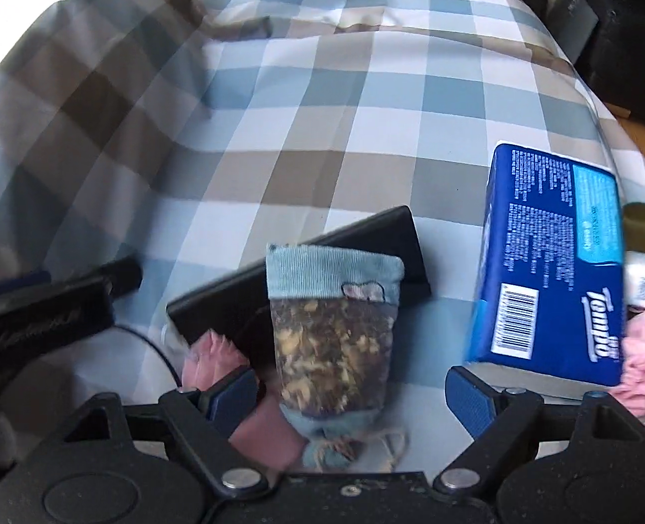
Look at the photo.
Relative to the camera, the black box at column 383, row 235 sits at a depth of 8.4 inches.
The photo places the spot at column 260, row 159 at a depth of 13.1 inches.
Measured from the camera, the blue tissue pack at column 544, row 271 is 6.9 inches away.
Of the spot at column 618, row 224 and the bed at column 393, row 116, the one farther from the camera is the bed at column 393, row 116.
